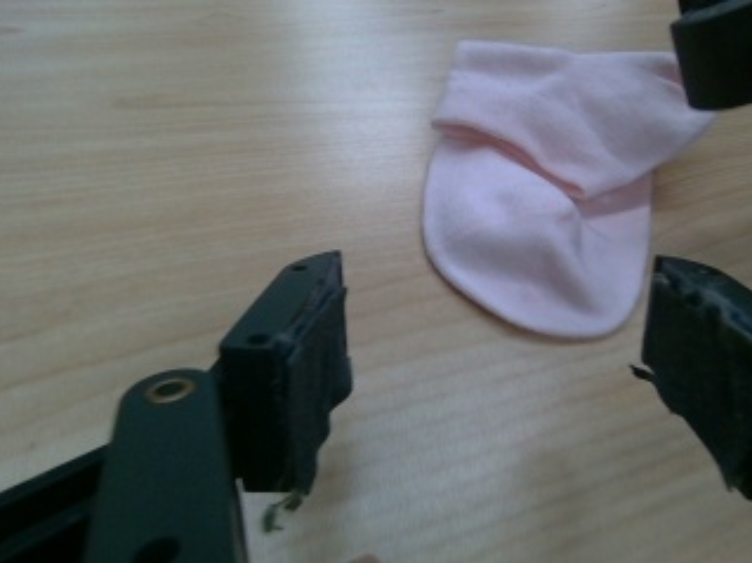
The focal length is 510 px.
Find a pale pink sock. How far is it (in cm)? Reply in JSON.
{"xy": [562, 123], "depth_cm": 16.8}
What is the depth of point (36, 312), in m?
0.127
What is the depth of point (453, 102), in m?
0.177
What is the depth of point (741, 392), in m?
0.069
